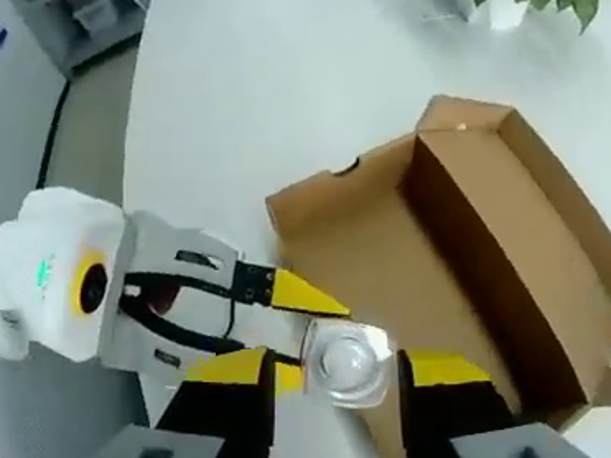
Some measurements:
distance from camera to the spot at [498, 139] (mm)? 354mm
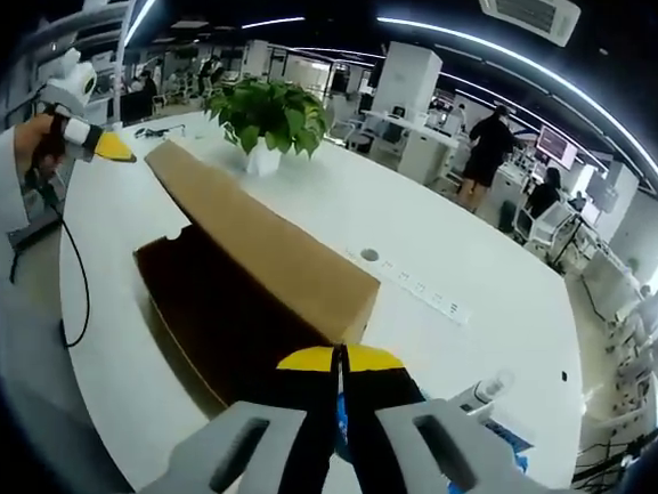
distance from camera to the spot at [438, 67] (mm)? 4052mm
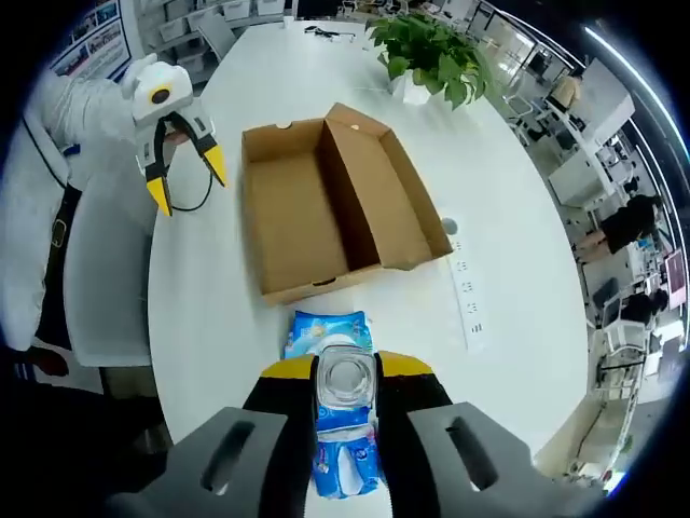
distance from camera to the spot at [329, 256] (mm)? 365mm
